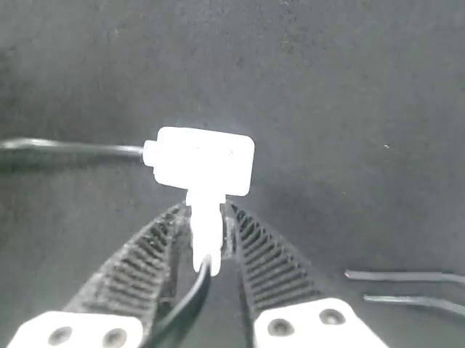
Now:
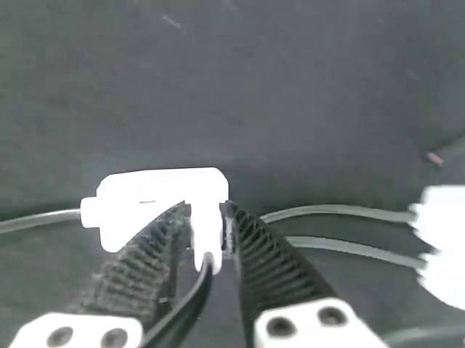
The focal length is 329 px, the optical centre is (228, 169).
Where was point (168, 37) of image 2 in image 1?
[384, 157]
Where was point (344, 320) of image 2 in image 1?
on the gripper
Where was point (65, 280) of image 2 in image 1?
hidden
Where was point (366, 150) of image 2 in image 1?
out of view
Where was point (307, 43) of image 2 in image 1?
out of view
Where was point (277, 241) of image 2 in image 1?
on the gripper
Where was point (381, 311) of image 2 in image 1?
out of view
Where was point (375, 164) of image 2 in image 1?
out of view
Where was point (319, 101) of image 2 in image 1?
out of view
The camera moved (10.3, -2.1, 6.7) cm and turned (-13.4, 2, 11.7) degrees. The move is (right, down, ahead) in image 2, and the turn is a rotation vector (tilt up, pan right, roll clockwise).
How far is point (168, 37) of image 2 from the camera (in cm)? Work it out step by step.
In image 1: (384, 157)
Lens distortion: small
Corrected for the turn = (384, 157) rotated by (13.4, -2, -11.7) degrees = (363, 47)
Parallax in x = 363 - 168 = 195 px
Pixels from centre = 363 - 228 = 135 px
Depth = (focal length * move right - pixels from centre * move ahead) / parallax = (329 * 10.3 - 135 * 6.7) / 195 = (3388.7 - 904.5) / 195 = 2484.2 / 195 = 12.7 cm
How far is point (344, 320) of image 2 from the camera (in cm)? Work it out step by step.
In image 1: it moves with the camera, so can't triangulate
Estimated depth ≈ 7.8 cm
